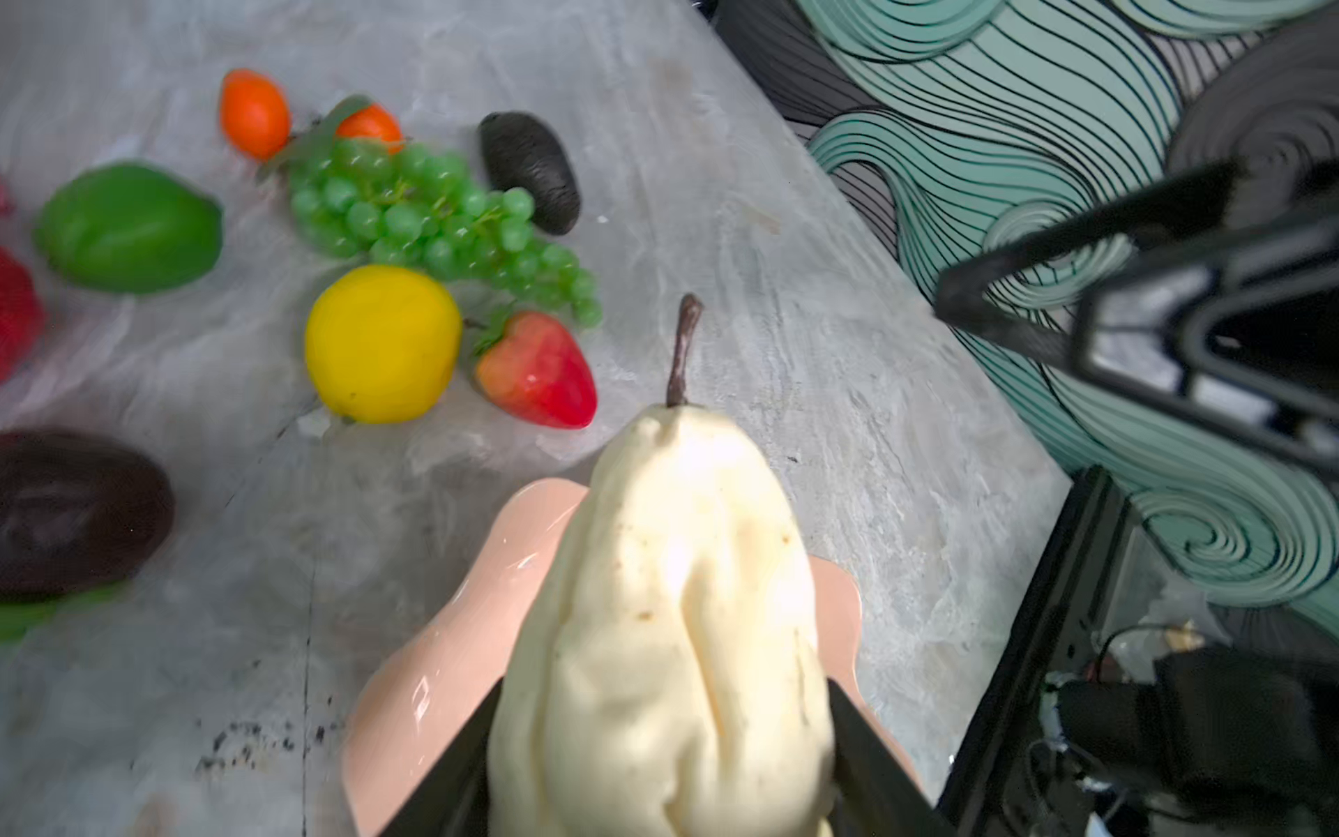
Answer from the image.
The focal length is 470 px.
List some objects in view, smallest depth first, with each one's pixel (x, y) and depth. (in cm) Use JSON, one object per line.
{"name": "pink plate", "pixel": [409, 711], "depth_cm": 17.8}
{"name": "yellow round fruit", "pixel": [383, 343], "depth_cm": 22.3}
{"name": "red fruit", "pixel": [535, 372], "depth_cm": 26.0}
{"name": "small orange fruit", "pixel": [255, 117], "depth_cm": 26.5}
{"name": "green grape bunch", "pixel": [418, 206], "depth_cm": 26.6}
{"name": "small orange fruit", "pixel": [374, 121], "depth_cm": 28.5}
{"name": "black avocado", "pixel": [519, 148], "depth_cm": 30.9}

